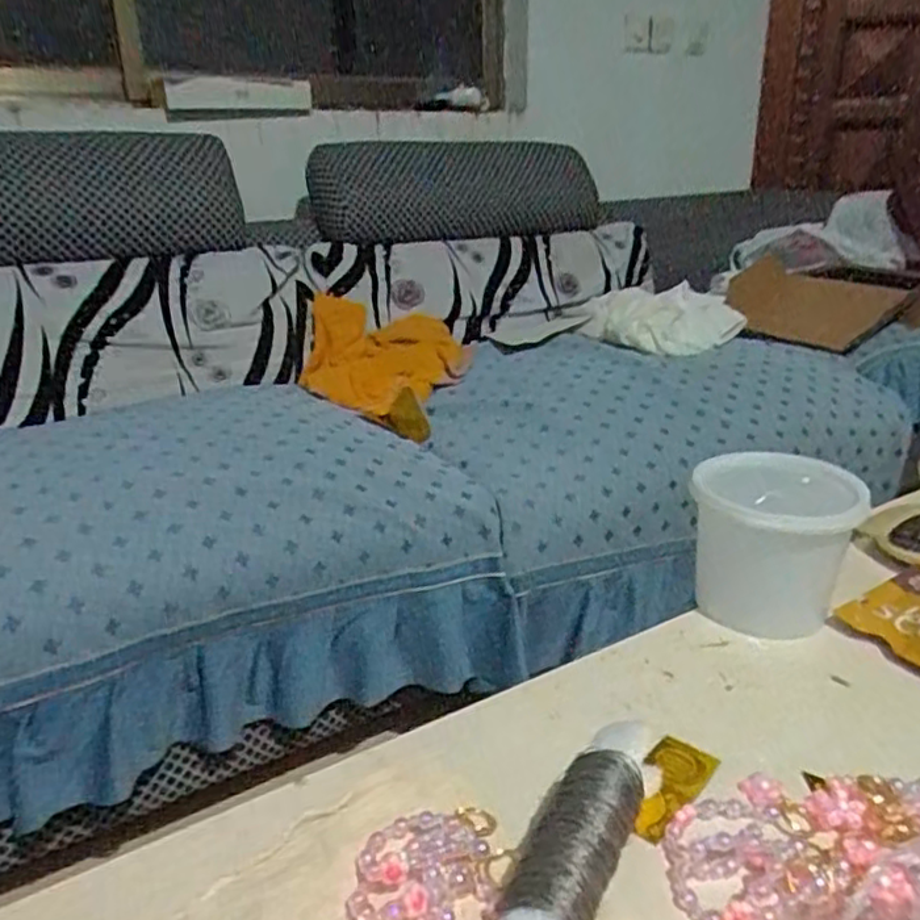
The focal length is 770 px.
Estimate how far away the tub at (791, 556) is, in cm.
62.9
